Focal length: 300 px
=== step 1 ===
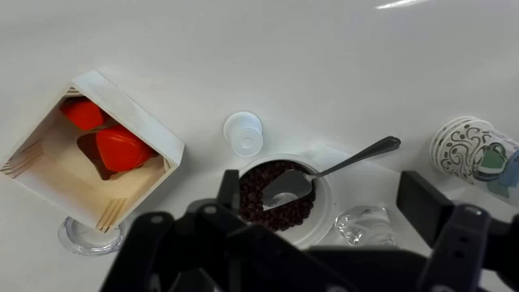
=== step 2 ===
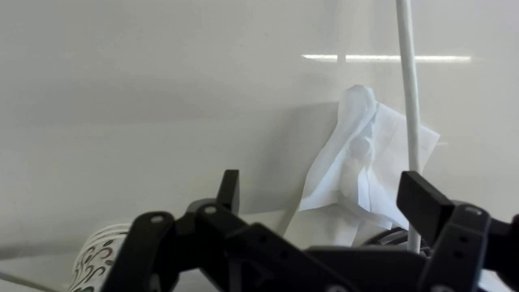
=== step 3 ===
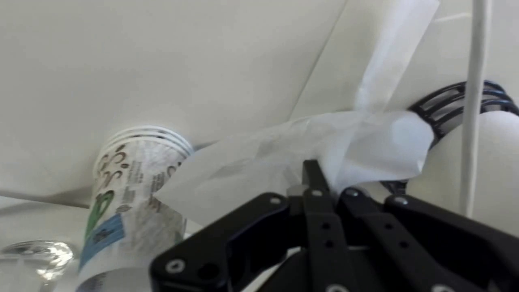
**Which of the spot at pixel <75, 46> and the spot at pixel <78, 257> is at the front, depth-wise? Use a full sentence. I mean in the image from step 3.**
Of the spot at pixel <75, 46> and the spot at pixel <78, 257>, the one in front from the camera's view is the spot at pixel <75, 46>.

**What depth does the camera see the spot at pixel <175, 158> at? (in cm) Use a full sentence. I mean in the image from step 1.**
Seen from the camera, the spot at pixel <175, 158> lies at a depth of 33.4 cm.

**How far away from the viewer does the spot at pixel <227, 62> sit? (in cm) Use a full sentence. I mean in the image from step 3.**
The estimated depth of the spot at pixel <227, 62> from the camera is 25.2 cm.

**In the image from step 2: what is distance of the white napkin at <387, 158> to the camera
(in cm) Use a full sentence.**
Seen from the camera, the white napkin at <387, 158> lies at a depth of 32.2 cm.

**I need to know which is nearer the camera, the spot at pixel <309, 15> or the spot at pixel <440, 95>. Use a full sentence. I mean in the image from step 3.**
The nearer to the camera, of the spot at pixel <309, 15> and the spot at pixel <440, 95>, is the spot at pixel <309, 15>.

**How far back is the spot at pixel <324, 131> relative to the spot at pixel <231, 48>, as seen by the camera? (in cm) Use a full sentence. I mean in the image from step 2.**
Along the optical axis, the spot at pixel <324, 131> is offset behind the spot at pixel <231, 48> by 4.5 cm.

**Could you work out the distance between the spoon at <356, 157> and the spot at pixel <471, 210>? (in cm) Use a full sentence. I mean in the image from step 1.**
From the spoon at <356, 157> to the spot at pixel <471, 210> it is 23.0 cm.

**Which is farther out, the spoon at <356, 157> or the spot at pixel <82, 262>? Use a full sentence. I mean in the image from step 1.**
Depth comparison of the spoon at <356, 157> and the spot at pixel <82, 262>: the farther is the spot at pixel <82, 262>.

